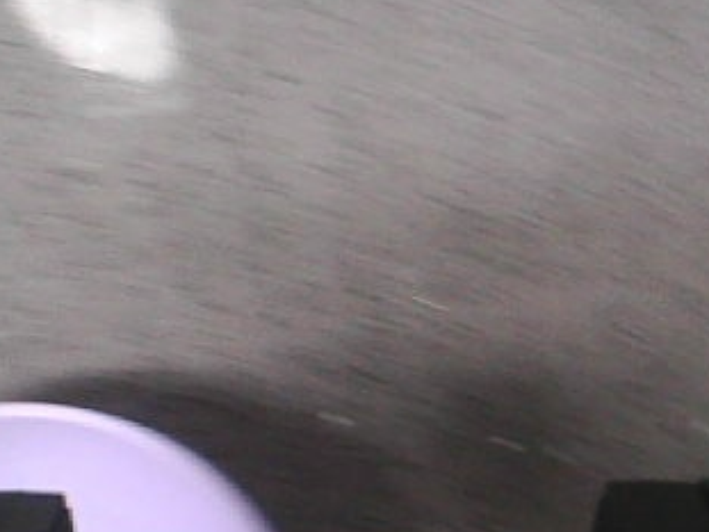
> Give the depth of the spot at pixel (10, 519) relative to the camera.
0.100 meters
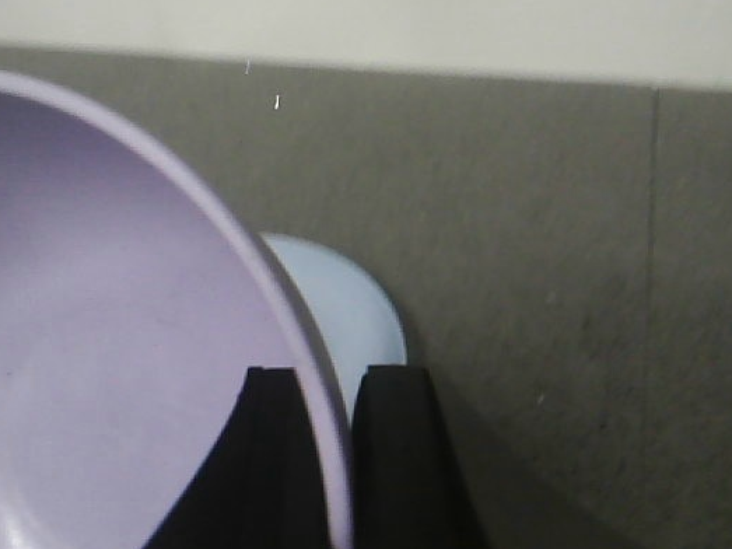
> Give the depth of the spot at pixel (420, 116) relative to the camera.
0.574 meters
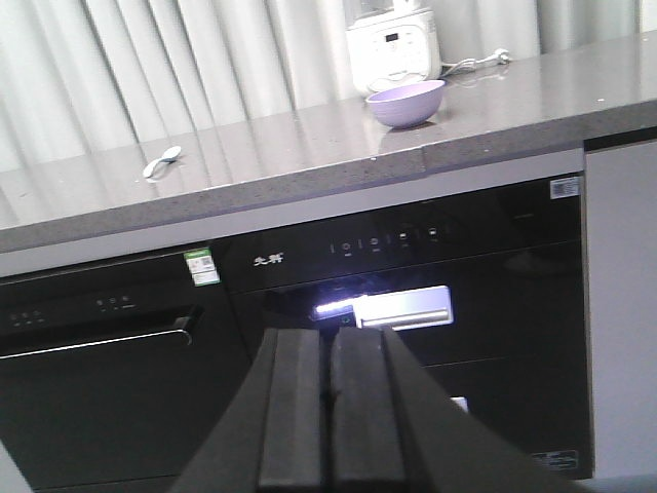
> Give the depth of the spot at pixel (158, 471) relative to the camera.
1.060 meters
